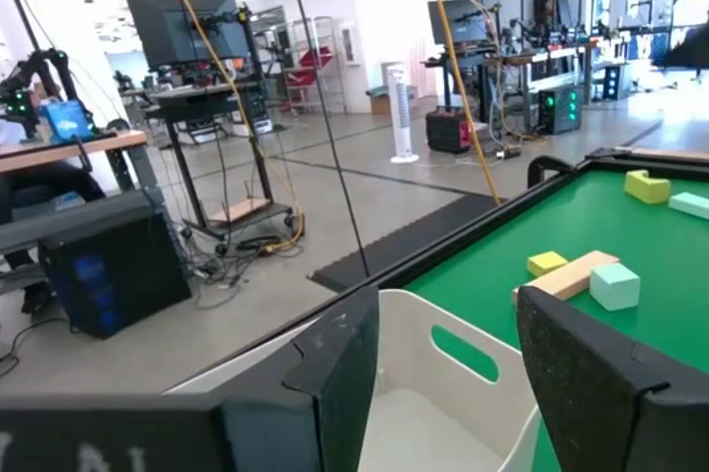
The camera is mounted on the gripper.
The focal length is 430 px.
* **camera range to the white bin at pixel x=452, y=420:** 283 mm.
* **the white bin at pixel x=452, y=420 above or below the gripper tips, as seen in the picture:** Below.
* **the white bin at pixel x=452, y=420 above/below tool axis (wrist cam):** 155 mm down.
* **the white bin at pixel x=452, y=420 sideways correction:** 16 mm right.
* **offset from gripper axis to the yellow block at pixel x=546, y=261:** 128 mm right, then 120 mm down.
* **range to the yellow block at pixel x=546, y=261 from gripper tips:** 360 mm.
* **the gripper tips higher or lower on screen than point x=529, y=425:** Higher.
